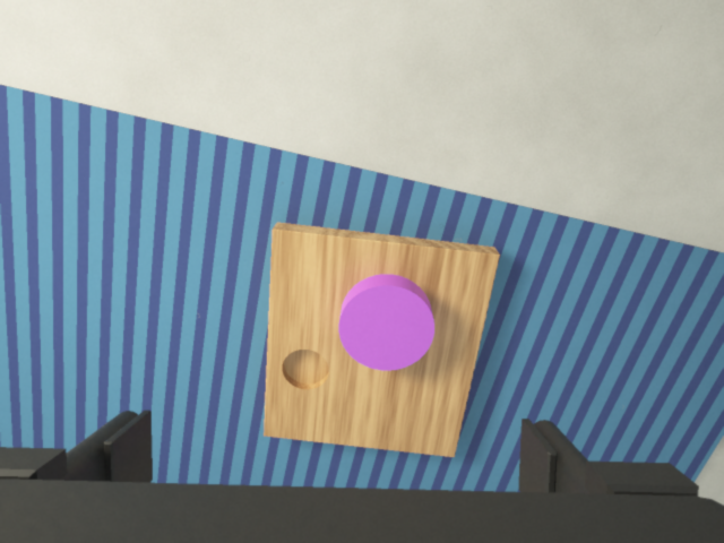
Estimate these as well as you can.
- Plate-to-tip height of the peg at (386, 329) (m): 0.015
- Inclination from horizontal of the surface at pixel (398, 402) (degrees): 0
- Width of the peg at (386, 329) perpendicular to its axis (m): 0.047
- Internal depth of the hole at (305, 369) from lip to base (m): 0.006
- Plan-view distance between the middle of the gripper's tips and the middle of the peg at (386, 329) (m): 0.021
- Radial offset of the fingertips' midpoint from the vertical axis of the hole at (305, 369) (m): 0.054
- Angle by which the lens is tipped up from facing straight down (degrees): 22
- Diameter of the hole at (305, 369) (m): 0.026
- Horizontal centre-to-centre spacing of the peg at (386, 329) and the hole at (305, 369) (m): 0.055
